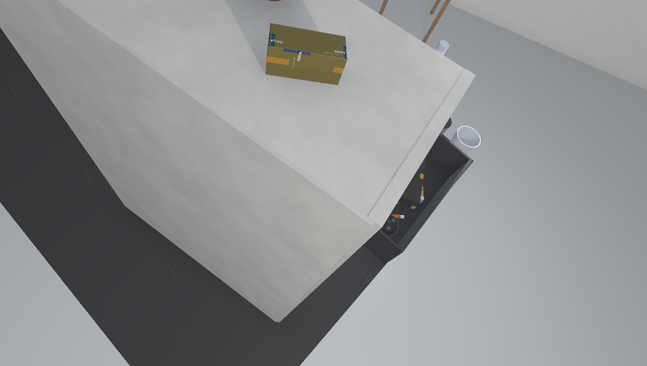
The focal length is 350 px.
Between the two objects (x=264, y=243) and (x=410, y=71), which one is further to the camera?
(x=264, y=243)

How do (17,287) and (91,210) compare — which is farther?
(17,287)

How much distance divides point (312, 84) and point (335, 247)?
14.6 centimetres

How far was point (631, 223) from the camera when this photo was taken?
2.226 metres

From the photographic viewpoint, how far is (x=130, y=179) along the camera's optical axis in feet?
2.001

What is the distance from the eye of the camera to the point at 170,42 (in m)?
0.285

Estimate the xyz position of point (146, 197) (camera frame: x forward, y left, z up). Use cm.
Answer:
(64.0, 32.6, -2.6)

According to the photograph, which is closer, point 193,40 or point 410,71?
point 193,40

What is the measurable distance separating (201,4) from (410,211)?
2.848 feet

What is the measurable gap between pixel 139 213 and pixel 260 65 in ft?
2.270

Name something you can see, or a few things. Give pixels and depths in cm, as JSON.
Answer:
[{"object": "cup", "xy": [466, 138], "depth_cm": 117.2}, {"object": "box", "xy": [305, 54], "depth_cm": 27.3}]

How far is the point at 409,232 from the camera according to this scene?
3.170 ft

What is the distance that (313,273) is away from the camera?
40.3 centimetres

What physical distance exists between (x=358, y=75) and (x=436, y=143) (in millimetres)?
845

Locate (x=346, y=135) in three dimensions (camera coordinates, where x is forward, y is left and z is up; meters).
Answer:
(0.282, -0.019, 0.039)

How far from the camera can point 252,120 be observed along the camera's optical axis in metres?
0.268

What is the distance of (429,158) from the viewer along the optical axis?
115.4 centimetres

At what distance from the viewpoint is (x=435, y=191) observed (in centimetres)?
111.1
